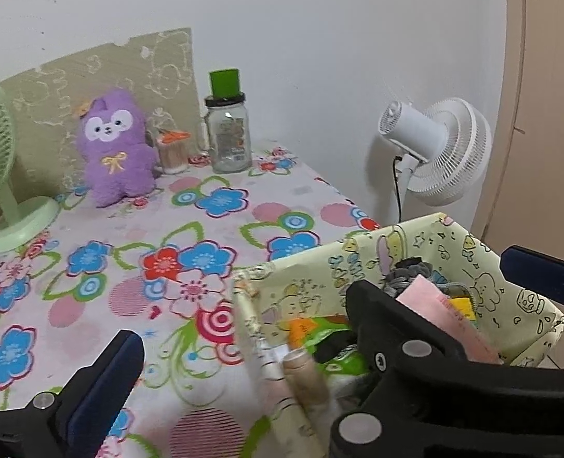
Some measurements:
Prompt: Please report the distance between the lens and the spot at (x=120, y=119).
A) 26.4 cm
B) 50.1 cm
Response: B) 50.1 cm

Prompt: Which is nearest the camera out of the small tub seen at (x=172, y=153) and the green cap seen at (x=225, y=84)?
A) the small tub
B) the green cap
Response: B) the green cap

Prompt: distance from camera to the table seen at (x=72, y=306)?
A) 66.3 cm
B) 31.1 cm
Response: B) 31.1 cm

Prompt: Tell me the distance from the camera to the purple plush seen at (x=117, y=145).
A) 233.5 cm
B) 106.7 cm
C) 22.3 cm
D) 48.8 cm
Response: D) 48.8 cm

Prompt: How far away from the viewer does the spot at (x=188, y=123) sit?
A) 63.7 cm
B) 38.3 cm
Response: A) 63.7 cm

Prompt: what depth is the spot at (x=430, y=338) at
A) 2.5 cm
B) 6.8 cm
C) 4.8 cm
D) 3.5 cm
Response: B) 6.8 cm

Prompt: Estimate depth: the spot at (x=415, y=301).
A) 32.1 cm
B) 12.5 cm
C) 20.0 cm
D) 7.8 cm
Response: C) 20.0 cm

